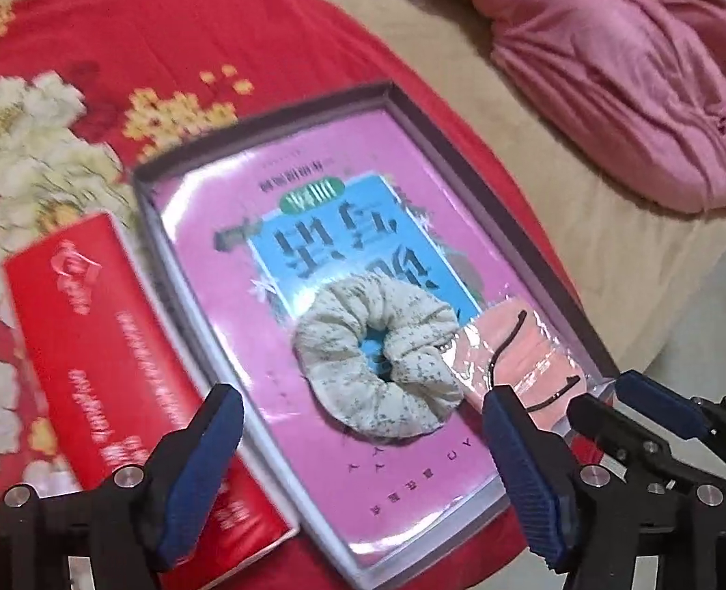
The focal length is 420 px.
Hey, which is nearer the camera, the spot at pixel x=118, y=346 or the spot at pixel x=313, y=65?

The spot at pixel x=118, y=346.

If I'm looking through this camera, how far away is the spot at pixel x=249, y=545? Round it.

~14 cm.

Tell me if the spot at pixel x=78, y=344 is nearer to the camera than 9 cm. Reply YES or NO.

NO.

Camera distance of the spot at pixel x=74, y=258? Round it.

~17 cm.

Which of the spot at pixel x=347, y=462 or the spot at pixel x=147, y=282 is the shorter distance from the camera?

The spot at pixel x=147, y=282.

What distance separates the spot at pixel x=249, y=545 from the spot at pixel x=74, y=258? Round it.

~15 cm.

